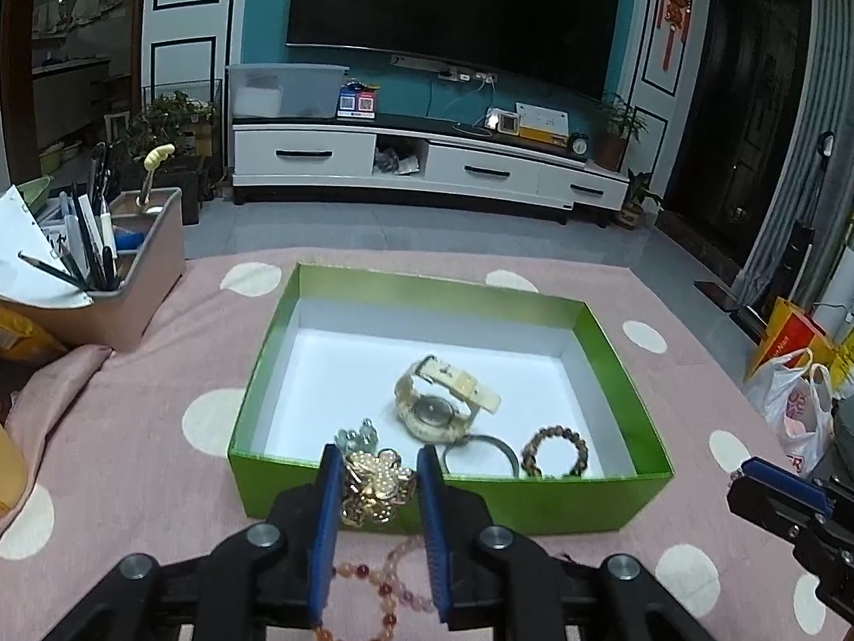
(1) Set the gripper width for the cream-strapped watch: how wide is it?
Solution: 2.6 inches.
(2) Distance between the green box @ 337,343 and the cream-strapped watch @ 432,420 please
Solution: 5.1 inches.
(3) Say which is nearer to the lens: the cream-strapped watch or the green box.
Solution: The cream-strapped watch.
